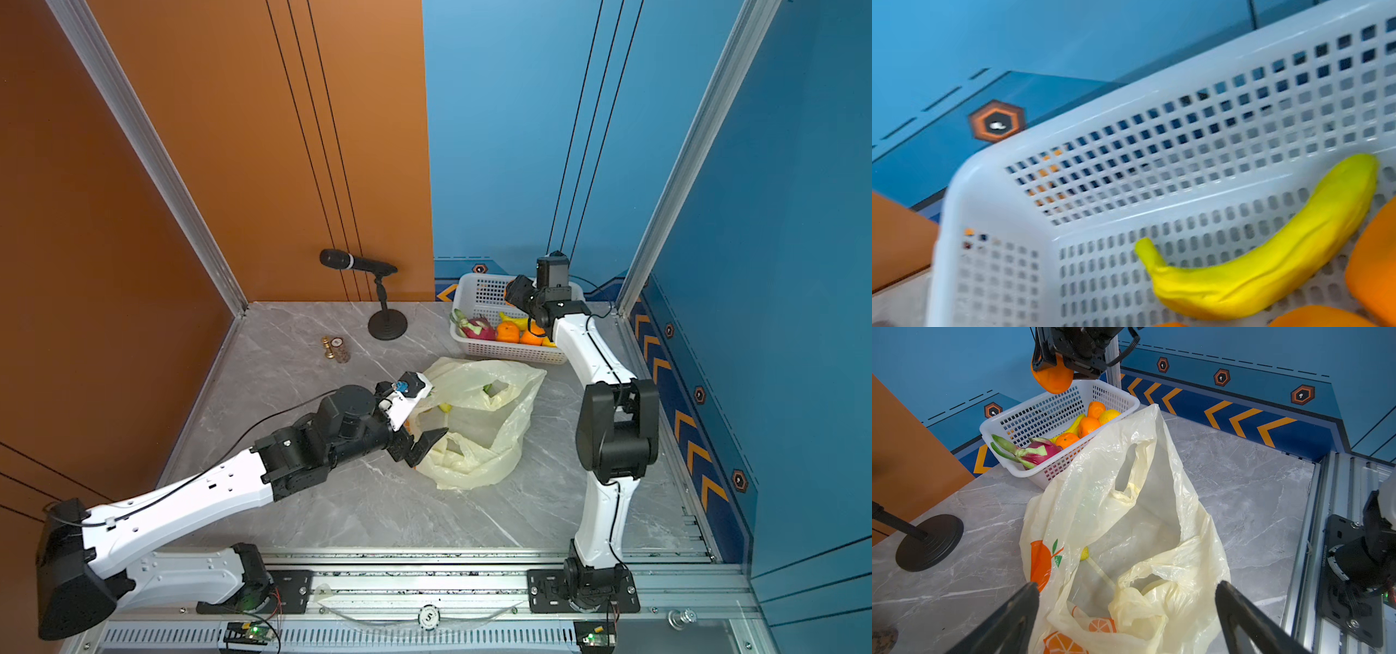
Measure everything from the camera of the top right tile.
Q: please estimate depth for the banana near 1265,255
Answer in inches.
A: I'd estimate 10.3 in.
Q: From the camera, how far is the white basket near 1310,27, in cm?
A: Estimated at 24.2 cm.
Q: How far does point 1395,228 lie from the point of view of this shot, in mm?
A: Approximately 222 mm.
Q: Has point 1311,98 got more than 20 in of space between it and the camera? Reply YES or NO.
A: NO
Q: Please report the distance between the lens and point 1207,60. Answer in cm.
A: It's about 25.6 cm away.
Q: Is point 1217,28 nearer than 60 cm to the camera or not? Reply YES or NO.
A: YES
